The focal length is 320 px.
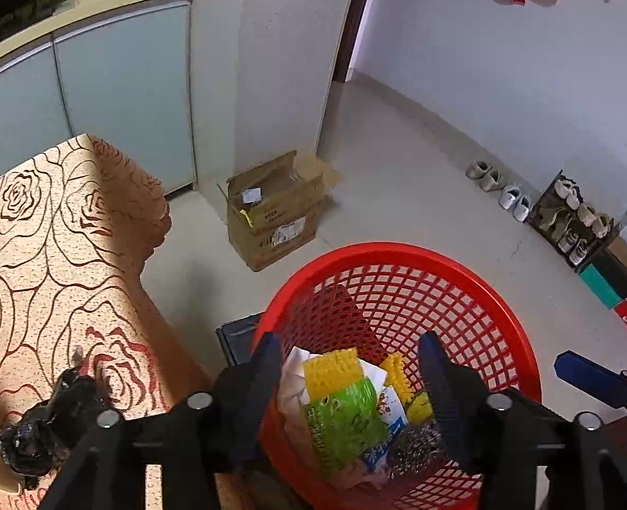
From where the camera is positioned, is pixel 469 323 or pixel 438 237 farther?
pixel 438 237

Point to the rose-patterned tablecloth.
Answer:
(33, 248)

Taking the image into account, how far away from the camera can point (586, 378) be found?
0.124m

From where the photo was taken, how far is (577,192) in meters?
1.155

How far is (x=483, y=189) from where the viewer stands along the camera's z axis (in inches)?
58.11

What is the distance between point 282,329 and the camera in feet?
0.668

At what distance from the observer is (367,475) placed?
8.94 inches

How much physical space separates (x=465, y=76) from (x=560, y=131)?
610mm

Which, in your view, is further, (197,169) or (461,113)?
(461,113)

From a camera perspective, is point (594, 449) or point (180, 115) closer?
point (594, 449)

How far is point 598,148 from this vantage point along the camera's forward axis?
1045mm

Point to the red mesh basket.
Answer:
[400,251]

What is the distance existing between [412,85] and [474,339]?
193.8cm

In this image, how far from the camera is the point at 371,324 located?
0.306m

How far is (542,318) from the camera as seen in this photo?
102.8 centimetres

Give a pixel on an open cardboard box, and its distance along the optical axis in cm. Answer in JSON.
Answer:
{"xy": [274, 211], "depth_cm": 86.7}

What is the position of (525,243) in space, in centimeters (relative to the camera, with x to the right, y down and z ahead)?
(98.7, -5.7, 127.9)

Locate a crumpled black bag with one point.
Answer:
(49,432)

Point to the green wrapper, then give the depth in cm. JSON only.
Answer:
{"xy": [347, 426], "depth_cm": 19.5}

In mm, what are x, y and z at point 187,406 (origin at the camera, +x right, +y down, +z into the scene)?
(-34, 39, 73)

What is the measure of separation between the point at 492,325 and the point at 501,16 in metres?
1.724

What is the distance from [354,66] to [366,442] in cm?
232.5
